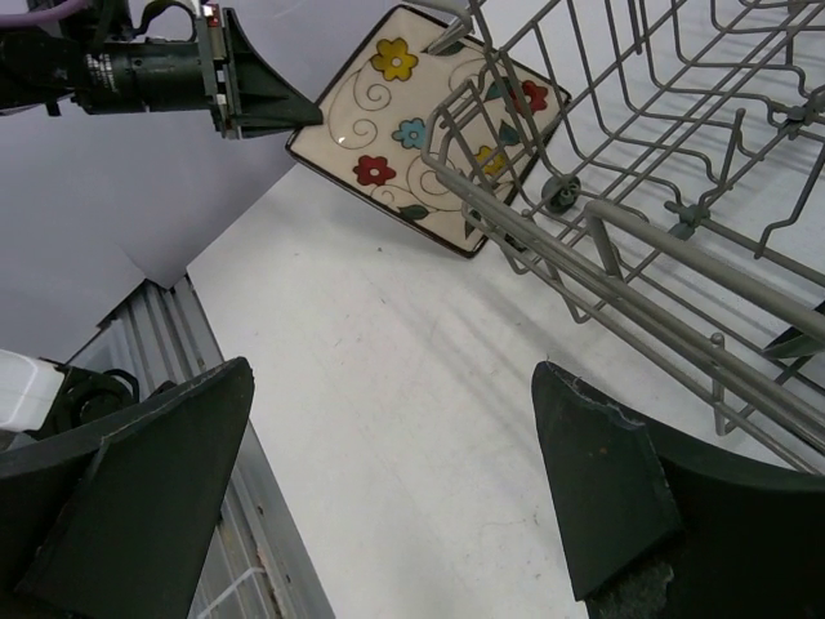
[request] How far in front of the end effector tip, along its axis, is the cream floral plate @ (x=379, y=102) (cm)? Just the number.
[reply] 38.5
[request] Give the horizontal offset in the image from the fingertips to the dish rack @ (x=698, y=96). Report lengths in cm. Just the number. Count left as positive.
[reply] -25.2
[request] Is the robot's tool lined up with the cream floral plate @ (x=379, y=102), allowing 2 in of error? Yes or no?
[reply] no
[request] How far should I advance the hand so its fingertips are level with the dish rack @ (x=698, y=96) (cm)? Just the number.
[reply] 34.4
